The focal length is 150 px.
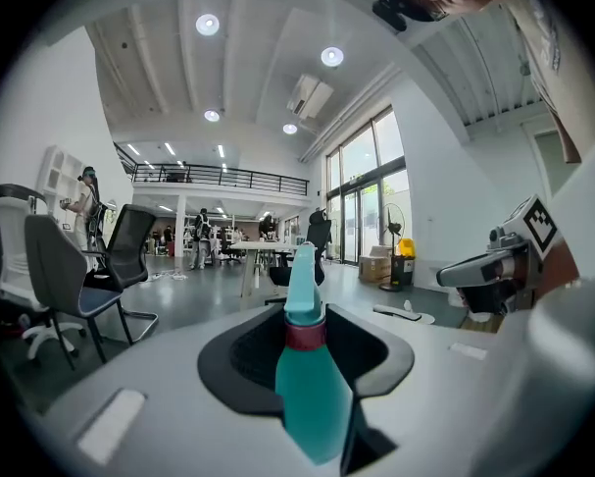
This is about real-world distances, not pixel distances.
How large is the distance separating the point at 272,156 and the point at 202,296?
5.894 meters

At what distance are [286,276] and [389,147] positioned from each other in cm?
390.8

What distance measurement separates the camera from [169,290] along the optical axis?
172.5cm

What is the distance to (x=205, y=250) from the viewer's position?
3.252 m

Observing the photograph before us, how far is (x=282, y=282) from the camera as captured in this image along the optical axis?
1296mm

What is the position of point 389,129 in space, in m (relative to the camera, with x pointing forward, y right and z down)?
(2.892, 2.352, -2.828)

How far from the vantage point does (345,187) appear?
4.554 m

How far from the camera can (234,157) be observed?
6323mm

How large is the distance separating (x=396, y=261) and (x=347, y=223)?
2415mm

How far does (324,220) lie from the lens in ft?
4.856

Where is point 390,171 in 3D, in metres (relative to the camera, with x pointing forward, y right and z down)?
(2.980, 2.210, -1.606)

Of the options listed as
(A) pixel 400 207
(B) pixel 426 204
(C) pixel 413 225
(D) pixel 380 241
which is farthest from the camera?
(D) pixel 380 241

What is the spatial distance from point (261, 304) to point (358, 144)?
5.047 m

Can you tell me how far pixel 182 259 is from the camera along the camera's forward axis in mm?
4133

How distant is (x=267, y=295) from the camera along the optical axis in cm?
194.3

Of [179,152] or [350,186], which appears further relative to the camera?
[179,152]

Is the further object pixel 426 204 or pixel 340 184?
pixel 340 184

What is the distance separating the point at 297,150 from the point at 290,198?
2360 mm

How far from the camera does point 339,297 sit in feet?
6.314

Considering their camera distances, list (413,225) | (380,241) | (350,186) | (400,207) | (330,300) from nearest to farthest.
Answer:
1. (330,300)
2. (413,225)
3. (400,207)
4. (380,241)
5. (350,186)

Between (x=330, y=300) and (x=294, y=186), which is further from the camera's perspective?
(x=294, y=186)

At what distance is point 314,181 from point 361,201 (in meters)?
2.633

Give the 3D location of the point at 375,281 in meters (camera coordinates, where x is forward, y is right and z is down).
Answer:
(2.578, 1.499, 0.826)
